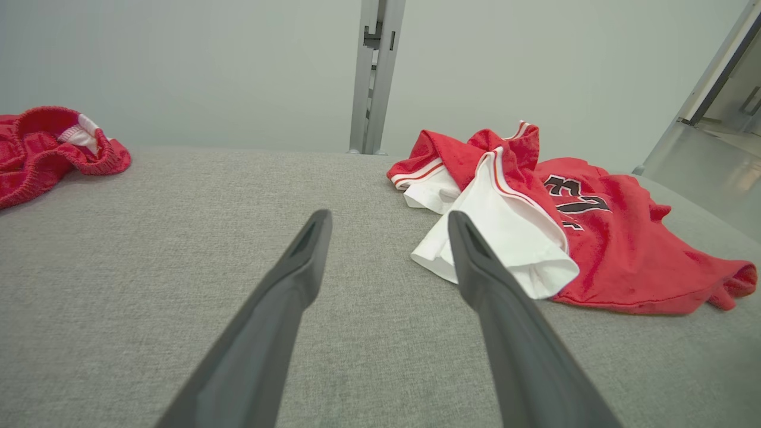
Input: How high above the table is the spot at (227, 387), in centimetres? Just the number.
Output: 11.1
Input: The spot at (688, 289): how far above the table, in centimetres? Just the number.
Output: 1.7
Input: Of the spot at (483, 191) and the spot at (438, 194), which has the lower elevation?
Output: spot at (438, 194)
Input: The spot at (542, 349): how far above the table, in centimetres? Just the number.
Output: 12.1
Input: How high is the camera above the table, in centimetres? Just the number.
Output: 17.5
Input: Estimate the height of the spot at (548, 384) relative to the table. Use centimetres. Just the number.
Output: 12.1
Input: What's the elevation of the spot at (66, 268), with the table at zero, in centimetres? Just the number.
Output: 0.0
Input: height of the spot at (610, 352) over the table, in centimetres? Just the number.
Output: 0.0
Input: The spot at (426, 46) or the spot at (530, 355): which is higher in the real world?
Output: spot at (530, 355)
